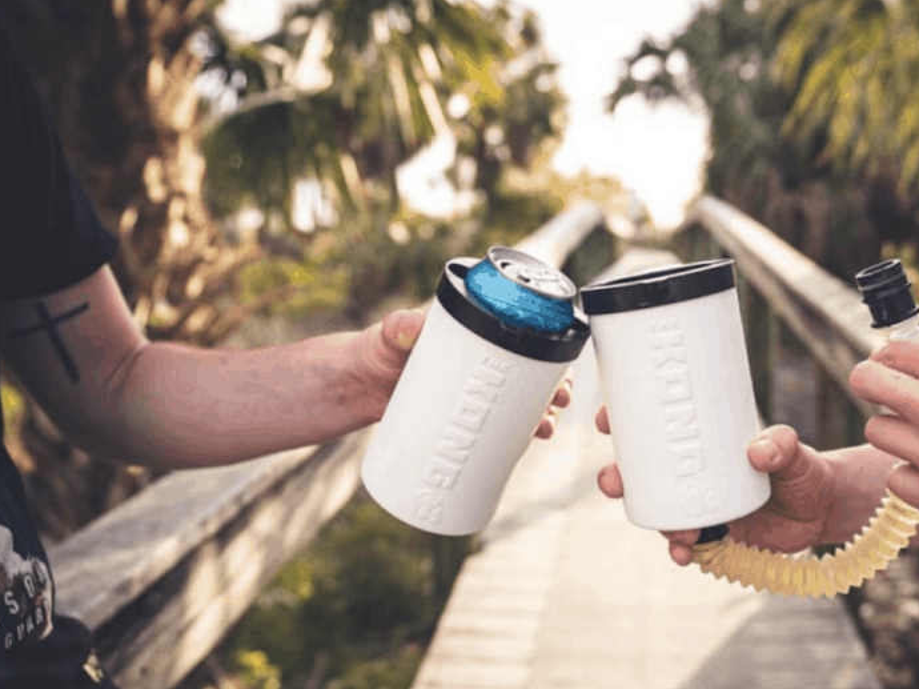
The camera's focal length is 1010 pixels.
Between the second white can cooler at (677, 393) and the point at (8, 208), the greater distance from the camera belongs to the point at (8, 208).
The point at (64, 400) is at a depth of 68.6 centimeters.
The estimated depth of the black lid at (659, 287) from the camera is 50.3 centimeters.
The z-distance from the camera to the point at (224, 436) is 67.9 centimeters.
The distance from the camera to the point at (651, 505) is 53.4 centimeters.
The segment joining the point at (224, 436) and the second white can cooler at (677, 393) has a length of 33.4 centimeters.
